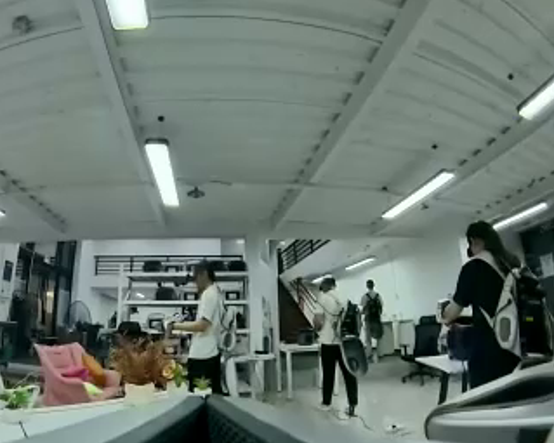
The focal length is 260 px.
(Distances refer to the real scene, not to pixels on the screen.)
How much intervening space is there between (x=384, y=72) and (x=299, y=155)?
4.288 feet

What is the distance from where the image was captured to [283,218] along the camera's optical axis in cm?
400.1

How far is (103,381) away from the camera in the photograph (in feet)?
5.664

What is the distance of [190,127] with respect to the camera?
7.587 ft

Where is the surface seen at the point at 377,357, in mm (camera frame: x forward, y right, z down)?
(5066, 2204, 2664)

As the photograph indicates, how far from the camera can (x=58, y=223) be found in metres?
3.235

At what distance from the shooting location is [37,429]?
13.00 inches

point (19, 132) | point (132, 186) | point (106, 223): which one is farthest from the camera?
point (106, 223)

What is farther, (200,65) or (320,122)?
(320,122)

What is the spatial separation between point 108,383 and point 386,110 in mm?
3603

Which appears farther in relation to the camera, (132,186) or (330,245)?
(330,245)

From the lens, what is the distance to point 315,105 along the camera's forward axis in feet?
7.675

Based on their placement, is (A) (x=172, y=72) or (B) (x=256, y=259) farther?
(B) (x=256, y=259)

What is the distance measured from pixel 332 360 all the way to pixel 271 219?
2339 mm

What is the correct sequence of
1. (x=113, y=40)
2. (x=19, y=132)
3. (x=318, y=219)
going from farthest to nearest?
(x=318, y=219)
(x=19, y=132)
(x=113, y=40)

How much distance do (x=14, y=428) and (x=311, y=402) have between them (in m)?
3.557

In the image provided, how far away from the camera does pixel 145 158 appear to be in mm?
2332

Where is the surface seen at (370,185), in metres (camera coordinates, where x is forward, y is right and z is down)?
(3.754, 1.289, -0.511)

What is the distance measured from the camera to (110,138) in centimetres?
215.0

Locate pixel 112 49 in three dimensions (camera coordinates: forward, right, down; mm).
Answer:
(1332, -937, -1144)

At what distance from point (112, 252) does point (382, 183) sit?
450.4 cm

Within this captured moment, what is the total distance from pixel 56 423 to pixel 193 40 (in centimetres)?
212.0

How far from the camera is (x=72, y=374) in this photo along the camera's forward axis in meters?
1.470
